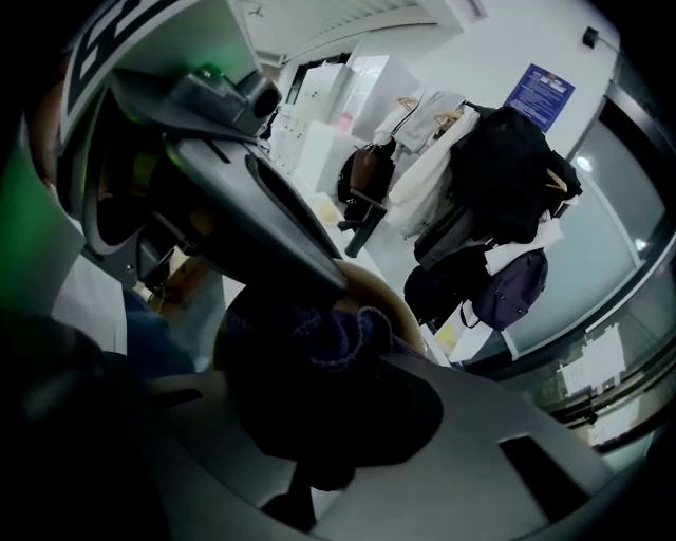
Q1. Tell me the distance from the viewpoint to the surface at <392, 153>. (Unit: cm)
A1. 89.7 centimetres.

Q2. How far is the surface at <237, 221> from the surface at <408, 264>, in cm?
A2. 125.0 centimetres.

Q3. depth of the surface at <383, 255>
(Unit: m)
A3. 1.353 metres.

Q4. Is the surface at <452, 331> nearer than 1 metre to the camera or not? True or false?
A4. True.

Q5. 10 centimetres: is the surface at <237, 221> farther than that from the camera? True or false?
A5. False.

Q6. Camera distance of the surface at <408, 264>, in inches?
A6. 46.6 inches.

